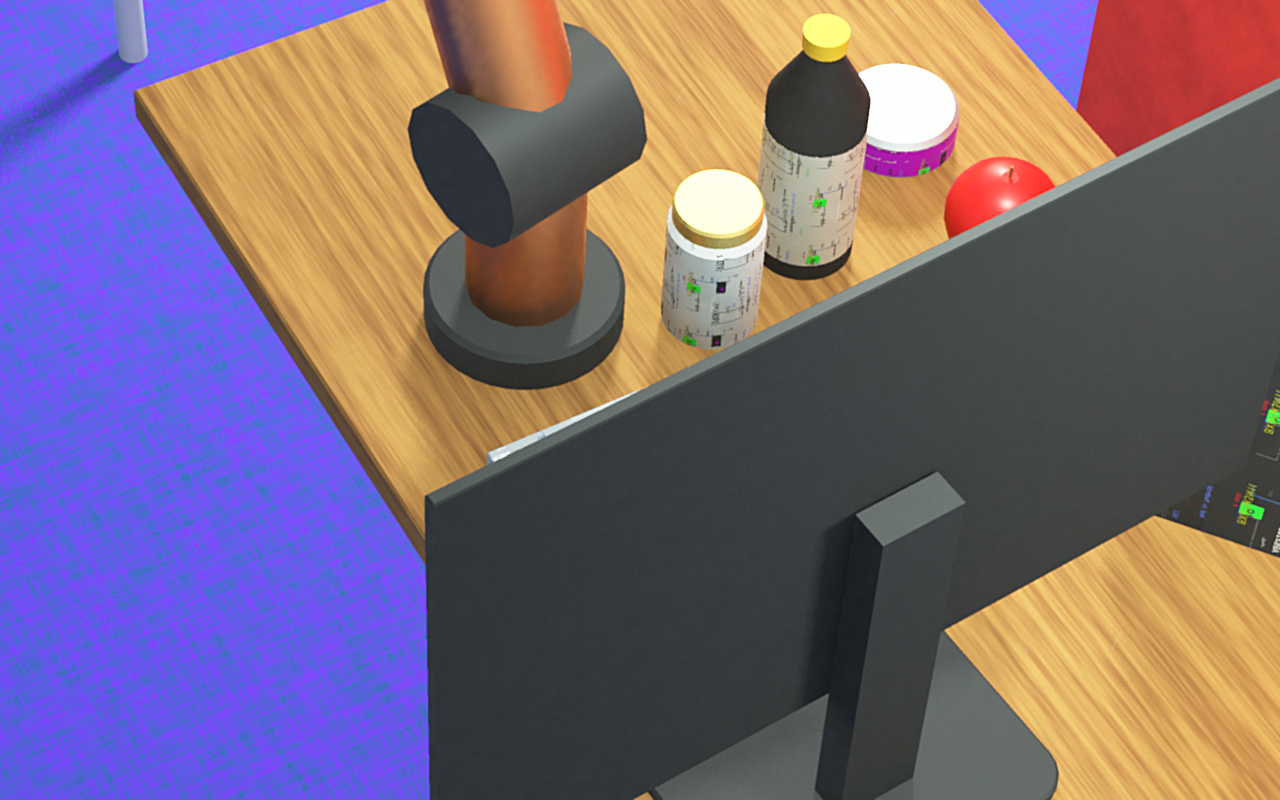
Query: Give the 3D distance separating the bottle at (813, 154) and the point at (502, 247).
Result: Straight line: 21 cm.
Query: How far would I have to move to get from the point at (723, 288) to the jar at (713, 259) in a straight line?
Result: Roughly 3 cm in a straight line.
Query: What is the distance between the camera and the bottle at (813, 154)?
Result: Depth: 213 cm.
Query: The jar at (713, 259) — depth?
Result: That's 211 cm.
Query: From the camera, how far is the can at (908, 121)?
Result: Estimated at 228 cm.
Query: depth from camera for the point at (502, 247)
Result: About 209 cm from the camera.
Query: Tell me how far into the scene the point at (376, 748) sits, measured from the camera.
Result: 274 cm from the camera.
